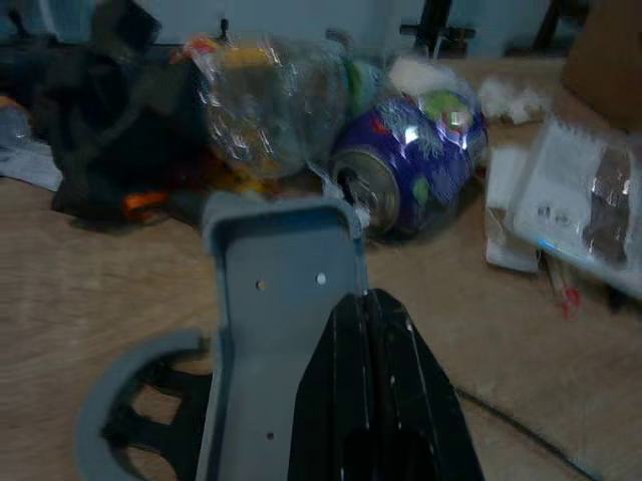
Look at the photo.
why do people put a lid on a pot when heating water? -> The lid traps heat and steam, so the water boils faster.
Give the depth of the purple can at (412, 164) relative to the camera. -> about 21.0 cm
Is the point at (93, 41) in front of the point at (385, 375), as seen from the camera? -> no
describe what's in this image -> A dim, slightly blurry view of a wooden surface with black gripper jaws over a grey tray-like part, and a drink can, clear crinkly plastic, dark fabric-like material and packets behind it.
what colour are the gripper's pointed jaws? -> Black
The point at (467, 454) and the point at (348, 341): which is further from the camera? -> the point at (348, 341)
